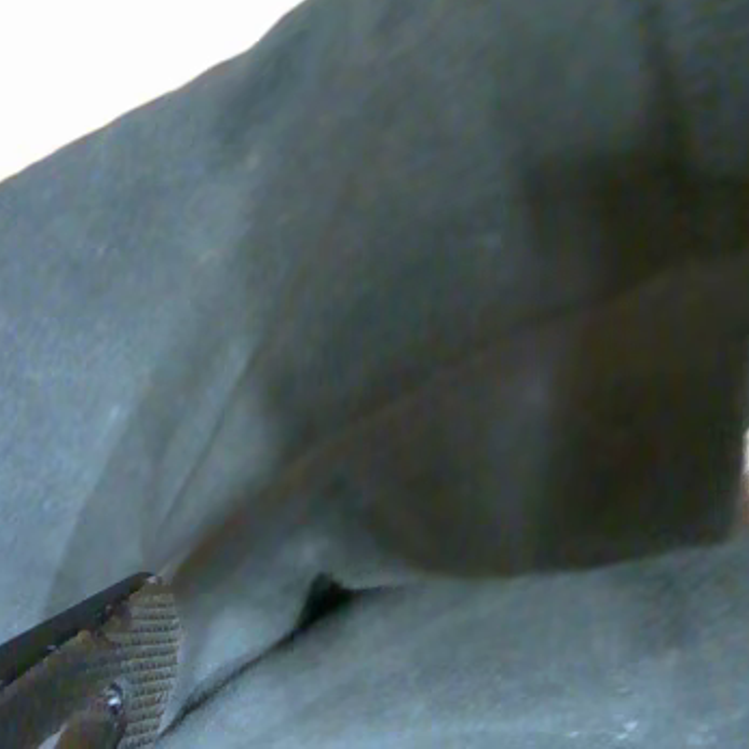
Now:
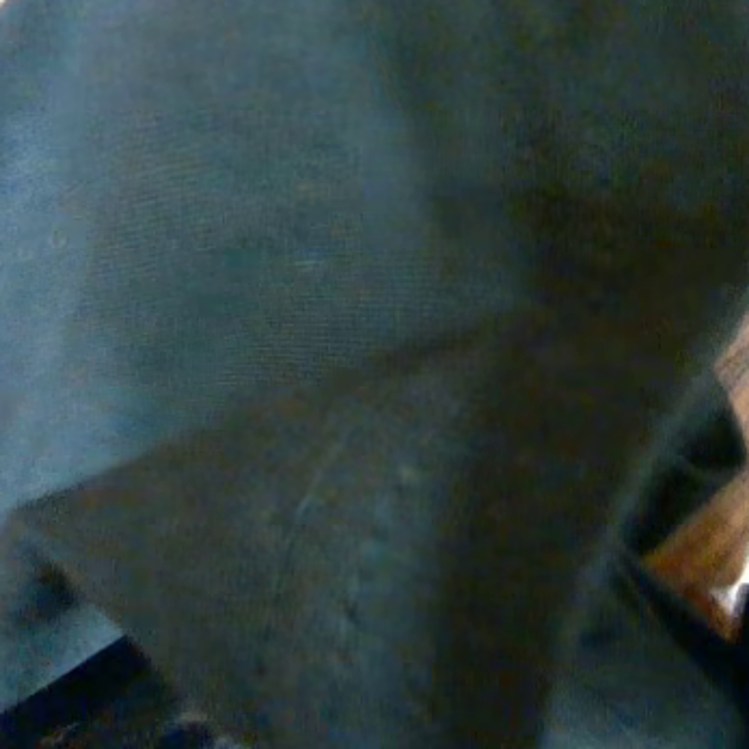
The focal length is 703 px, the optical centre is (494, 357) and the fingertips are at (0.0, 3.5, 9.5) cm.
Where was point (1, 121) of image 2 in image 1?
[244, 130]
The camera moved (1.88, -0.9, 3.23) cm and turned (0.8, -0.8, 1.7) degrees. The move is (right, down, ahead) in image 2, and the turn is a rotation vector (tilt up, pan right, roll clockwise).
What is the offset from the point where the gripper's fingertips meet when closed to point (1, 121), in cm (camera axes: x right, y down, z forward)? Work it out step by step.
Same point in image 1: (244, 130)
Lens distortion: small
With the camera's turn undone = (244, 130) rotated by (-0.8, 0.8, -1.7) degrees = (250, 149)
Shift in x = 250 - 1 = 249 px
Pixels from centre = 250 - 494 = -244 px
Depth = (focal length * move right - pixels from centre * move ahead) / shift = (703 * 1.88 - (-244) * 3.23) / 249 = (1321.64 - (-788.12)) / 249 = 2109.76 / 249 = 8.5 cm
Right of the camera = (x - centre x) * depth / focal length = (1 - 494) * 8.5 / 703 = -6.0 cm
Down from the camera = (y - centre y) * depth / focal length = (121 - 357) * 8.5 / 703 = -2.9 cm
Offset = (right, down, depth) - fingertips = (-6.0, -2.9, 8.5) - (0.0, 3.5, 9.5) = (-6.0, -6.4, -1.0) cm
Between the fingers? no
